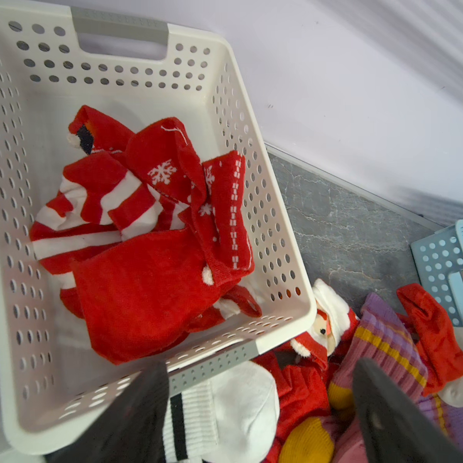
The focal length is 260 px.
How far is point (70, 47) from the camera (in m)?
0.24
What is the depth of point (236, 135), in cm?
29.2
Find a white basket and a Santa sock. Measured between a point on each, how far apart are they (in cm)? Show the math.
White basket: pixel (60, 384), depth ≈ 19.7 cm
Santa sock: pixel (449, 364), depth ≈ 31.1 cm
Gap across the image ≈ 38.1 cm
Depth gap = 31.1 - 19.7 = 11.4 cm
Distance = sqrt(gap across the image^2 + depth gap^2) = sqrt(38.1^2 + 11.4^2) = 39.8 cm
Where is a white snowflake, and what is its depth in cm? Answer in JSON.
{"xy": [161, 174], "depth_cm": 21.6}
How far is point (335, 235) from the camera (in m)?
0.37
